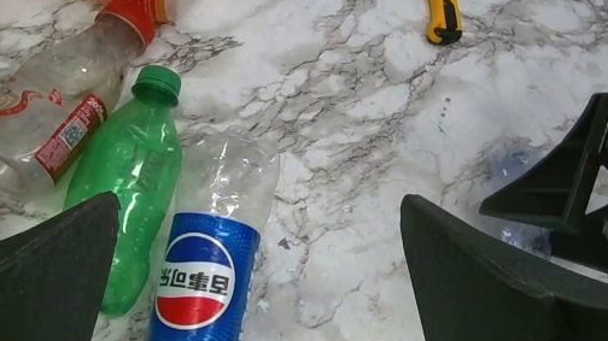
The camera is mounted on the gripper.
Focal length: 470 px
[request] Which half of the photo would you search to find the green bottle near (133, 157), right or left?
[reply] left
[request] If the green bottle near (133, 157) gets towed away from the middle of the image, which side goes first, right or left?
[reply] left
